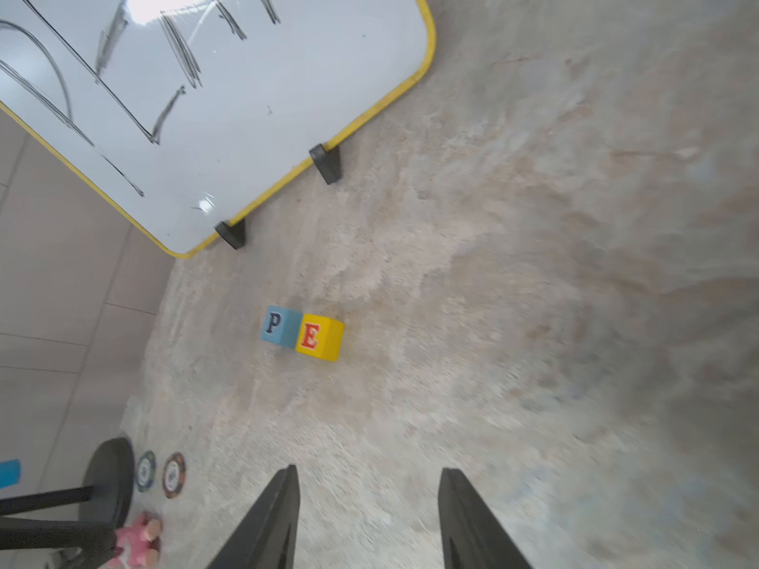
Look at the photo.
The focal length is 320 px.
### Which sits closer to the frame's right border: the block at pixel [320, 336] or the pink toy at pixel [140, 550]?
The block

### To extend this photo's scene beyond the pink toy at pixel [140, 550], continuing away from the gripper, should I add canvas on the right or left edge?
Left

